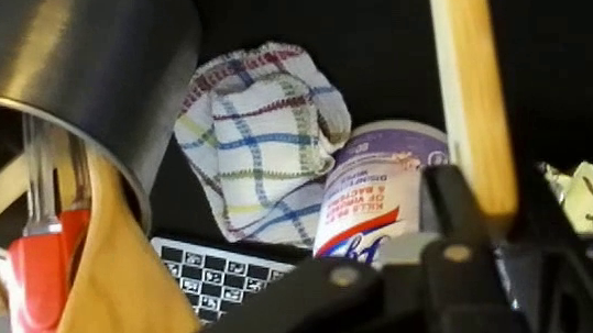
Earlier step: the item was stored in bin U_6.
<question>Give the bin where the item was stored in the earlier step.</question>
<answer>Bin U_6</answer>
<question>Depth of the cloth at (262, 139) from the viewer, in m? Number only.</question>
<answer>0.584</answer>
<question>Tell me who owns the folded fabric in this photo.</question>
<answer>The photo can't show that.</answer>
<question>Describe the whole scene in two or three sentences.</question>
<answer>On a black surface, a crumpled white cloth with a colourful checked pattern lies beside a Lysol disinfecting wipes container. A dark metallic container holding utensils, some with red parts, is on the left, and part of a black-and-white patterned board is visible below the cloth. Black gripper parts fill the lower right, near a long light wooden piece.</answer>
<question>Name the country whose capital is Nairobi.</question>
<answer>Kenya</answer>
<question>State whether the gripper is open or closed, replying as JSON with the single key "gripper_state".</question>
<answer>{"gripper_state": "unclear"}</answer>
